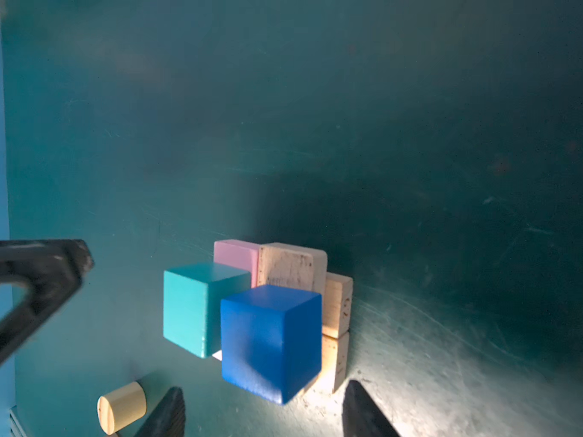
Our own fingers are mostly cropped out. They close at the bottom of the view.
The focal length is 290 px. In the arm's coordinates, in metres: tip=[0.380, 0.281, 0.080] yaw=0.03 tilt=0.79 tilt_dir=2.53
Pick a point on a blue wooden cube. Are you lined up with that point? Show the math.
Blue wooden cube: pixel (271, 318)
Spot straight below the gripper: (264, 392)
Offset right in the picture ~ 0.003 m
Offset up in the picture ~ 0.025 m
Picture right, in the arm's axes = (cos(yaw), sin(yaw)) = (cos(0.03), sin(0.03)) = (1.000, 0.030)
Picture up, in the arm's axes = (-sin(yaw), cos(yaw)) = (-0.030, 1.000)
Move = offset right * picture right + offset up * picture up = 0.003 * (1.000, 0.030) + 0.025 * (-0.030, 1.000) = (0.002, 0.025) m
Target = tip + move = (0.380, 0.281) + (0.002, 0.025) = (0.382, 0.306) m
Length of the move = sqrt(0.002**2 + 0.025**2) = 0.025 m
Lined up (within 0.02 m)? 0.025 >= 0.02, so no
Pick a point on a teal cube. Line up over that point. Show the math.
Teal cube: pixel (197, 286)
Spot straight below the gripper: (264, 392)
Offset right in the picture ~ -0.034 m
Offset up in the picture ~ 0.031 m
Picture right, in the arm's axes = (cos(yaw), sin(yaw)) = (cos(0.03), sin(0.03)) = (1.000, 0.030)
Picture up, in the arm's axes = (-sin(yaw), cos(yaw)) = (-0.030, 1.000)
Move = offset right * picture right + offset up * picture up = -0.034 * (1.000, 0.030) + 0.031 * (-0.030, 1.000) = (-0.035, 0.030) m
Target = tip + move = (0.380, 0.281) + (-0.035, 0.030) = (0.345, 0.311) m
Length of the move = sqrt((-0.035)**2 + 0.030**2) = 0.046 m
Lined up to begin with (within 0.02 m)? 0.046 >= 0.02, so no
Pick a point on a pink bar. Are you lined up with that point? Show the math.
Pink bar: pixel (237, 254)
Spot straight below the gripper: (264, 392)
Offset right in the picture ~ -0.038 m
Offset up in the picture ~ 0.041 m
Picture right, in the arm's axes = (cos(yaw), sin(yaw)) = (cos(0.03), sin(0.03)) = (1.000, 0.030)
Picture up, in the arm's axes = (-sin(yaw), cos(yaw)) = (-0.030, 1.000)
Move = offset right * picture right + offset up * picture up = -0.038 * (1.000, 0.030) + 0.041 * (-0.030, 1.000) = (-0.039, 0.040) m
Target = tip + move = (0.380, 0.281) + (-0.039, 0.040) = (0.341, 0.321) m
Length of the move = sqrt((-0.039)**2 + 0.040**2) = 0.056 m
Lined up (within 0.02 m)? 0.056 >= 0.02, so no
